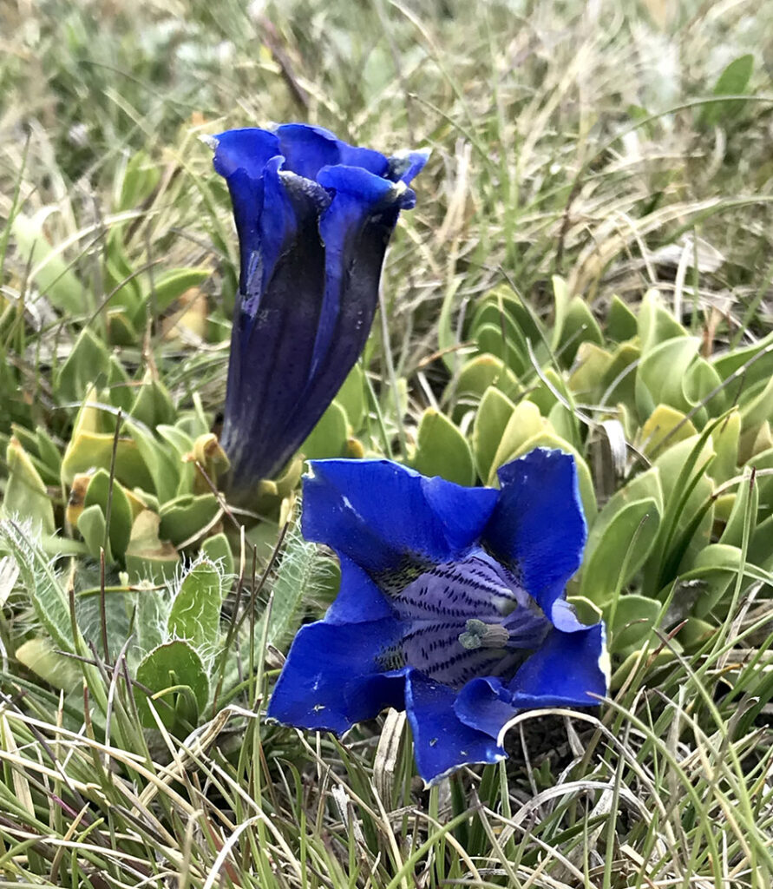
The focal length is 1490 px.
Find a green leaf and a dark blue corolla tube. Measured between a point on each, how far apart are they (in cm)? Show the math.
Green leaf: at (683, 505), depth: about 21.4 cm
Dark blue corolla tube: at (300, 279), depth: about 20.7 cm
Offset across the image: about 6.3 cm
Depth offset = 21.4 - 20.7 = 0.7 cm
Distance = sqrt(offset across the image^2 + depth offset^2) = sqrt(6.3^2 + 0.7^2) = 6.3 cm
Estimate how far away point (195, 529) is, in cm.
22.7
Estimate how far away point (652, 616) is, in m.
0.209
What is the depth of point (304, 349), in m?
0.212
